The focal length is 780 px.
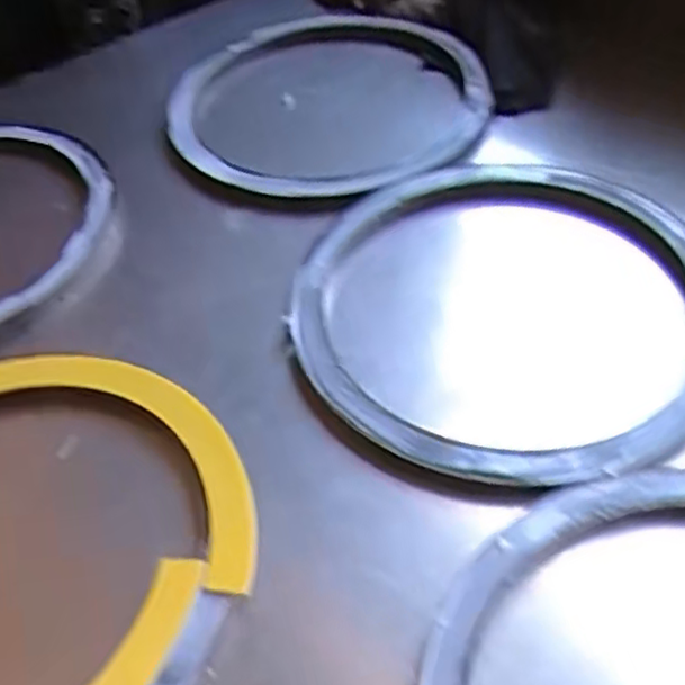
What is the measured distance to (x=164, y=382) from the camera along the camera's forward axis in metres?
0.57

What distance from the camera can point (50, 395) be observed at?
593mm

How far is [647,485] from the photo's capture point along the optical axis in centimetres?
49.5

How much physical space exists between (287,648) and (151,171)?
0.52 m

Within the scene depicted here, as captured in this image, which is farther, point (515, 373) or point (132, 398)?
point (515, 373)

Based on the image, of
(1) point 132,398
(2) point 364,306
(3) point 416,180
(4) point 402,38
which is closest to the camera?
(1) point 132,398

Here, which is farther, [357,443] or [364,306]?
[364,306]

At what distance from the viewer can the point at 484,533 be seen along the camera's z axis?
1.627ft

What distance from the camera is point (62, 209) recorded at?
74.6 centimetres

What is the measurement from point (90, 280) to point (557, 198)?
0.42 m

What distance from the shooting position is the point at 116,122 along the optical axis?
2.680ft

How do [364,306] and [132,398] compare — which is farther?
[364,306]

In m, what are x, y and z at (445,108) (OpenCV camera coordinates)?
(0.112, -0.252, 0.855)

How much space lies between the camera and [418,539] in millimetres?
503

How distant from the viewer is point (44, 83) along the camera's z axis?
2.772ft

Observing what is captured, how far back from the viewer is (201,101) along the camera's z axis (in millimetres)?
864

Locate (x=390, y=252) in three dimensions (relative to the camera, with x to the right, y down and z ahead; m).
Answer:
(0.042, -0.079, 0.688)

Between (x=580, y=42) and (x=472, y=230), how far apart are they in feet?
1.85

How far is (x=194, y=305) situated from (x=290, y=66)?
0.40 metres

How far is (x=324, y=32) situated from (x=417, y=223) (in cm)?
36.1

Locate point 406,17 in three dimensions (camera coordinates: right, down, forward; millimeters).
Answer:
(75, -380, 931)

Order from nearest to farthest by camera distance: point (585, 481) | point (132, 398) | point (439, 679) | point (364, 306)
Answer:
1. point (439, 679)
2. point (585, 481)
3. point (132, 398)
4. point (364, 306)

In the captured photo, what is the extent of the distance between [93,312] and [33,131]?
27.3 centimetres
